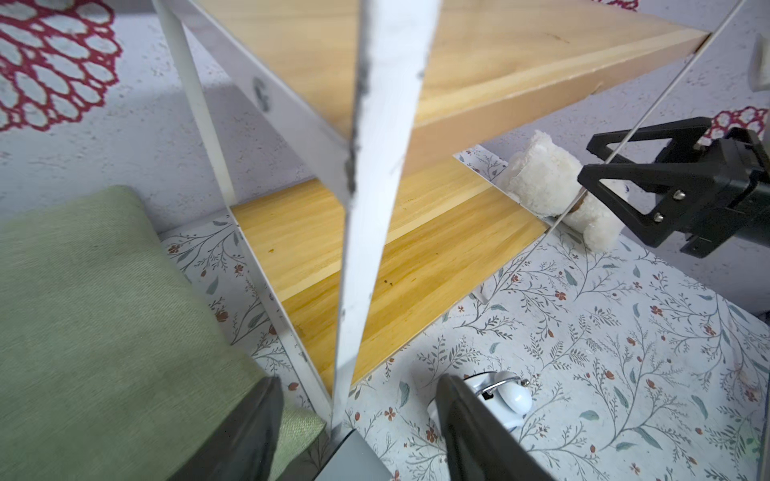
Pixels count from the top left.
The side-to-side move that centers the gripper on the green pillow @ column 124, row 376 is seven inches left.
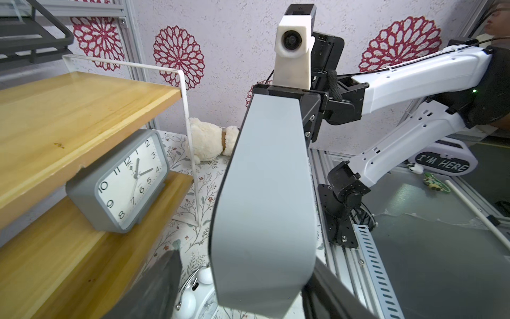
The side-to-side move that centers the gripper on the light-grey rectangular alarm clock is seven inches left.
